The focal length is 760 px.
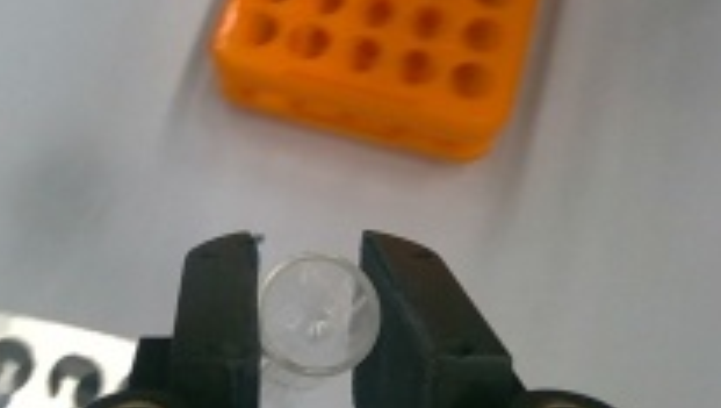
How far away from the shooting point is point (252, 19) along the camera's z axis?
32.1 centimetres

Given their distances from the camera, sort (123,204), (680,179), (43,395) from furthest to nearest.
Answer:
(680,179) > (123,204) > (43,395)

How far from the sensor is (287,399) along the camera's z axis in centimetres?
30.5

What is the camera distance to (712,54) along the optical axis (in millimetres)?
389

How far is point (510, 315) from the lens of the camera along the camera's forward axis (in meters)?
0.329

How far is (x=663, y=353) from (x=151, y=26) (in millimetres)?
275

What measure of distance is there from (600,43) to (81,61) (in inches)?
9.85

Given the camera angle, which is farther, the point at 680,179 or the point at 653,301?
the point at 680,179

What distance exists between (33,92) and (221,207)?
0.112 meters

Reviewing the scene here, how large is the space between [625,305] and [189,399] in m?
0.290

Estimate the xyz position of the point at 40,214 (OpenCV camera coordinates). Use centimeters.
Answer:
(-14.6, 0.4, 32.7)

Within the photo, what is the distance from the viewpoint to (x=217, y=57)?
31.4 cm

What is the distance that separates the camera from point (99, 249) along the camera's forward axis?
1.061 feet

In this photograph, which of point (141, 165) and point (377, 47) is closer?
point (377, 47)

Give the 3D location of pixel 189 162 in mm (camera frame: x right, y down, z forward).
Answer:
(-79, -19, 344)

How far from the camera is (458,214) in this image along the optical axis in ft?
1.132

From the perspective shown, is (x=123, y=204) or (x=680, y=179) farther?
(x=680, y=179)

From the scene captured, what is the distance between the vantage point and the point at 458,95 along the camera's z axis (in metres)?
0.317

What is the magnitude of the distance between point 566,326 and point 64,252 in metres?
0.218

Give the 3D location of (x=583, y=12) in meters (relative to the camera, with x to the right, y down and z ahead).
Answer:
(0.105, -0.092, 0.393)

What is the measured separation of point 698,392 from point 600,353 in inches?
1.55

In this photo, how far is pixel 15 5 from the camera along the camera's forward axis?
1.215 ft

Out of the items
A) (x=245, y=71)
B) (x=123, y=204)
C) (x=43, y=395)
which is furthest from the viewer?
(x=123, y=204)
